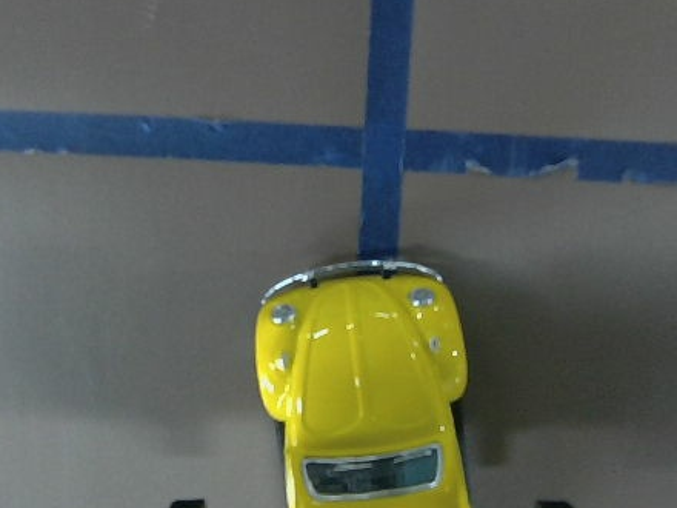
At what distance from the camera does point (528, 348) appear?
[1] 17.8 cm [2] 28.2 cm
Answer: [1] 17.8 cm
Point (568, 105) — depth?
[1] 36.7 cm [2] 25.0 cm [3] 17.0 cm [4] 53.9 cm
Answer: [3] 17.0 cm
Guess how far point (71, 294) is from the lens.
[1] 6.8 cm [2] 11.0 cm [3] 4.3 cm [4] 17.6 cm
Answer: [4] 17.6 cm
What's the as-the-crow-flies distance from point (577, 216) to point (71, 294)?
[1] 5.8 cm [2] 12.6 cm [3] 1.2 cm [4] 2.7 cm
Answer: [2] 12.6 cm
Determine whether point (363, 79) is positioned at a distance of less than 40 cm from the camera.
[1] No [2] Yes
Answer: [2] Yes
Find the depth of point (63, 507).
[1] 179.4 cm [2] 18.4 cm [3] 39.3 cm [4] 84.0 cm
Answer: [2] 18.4 cm
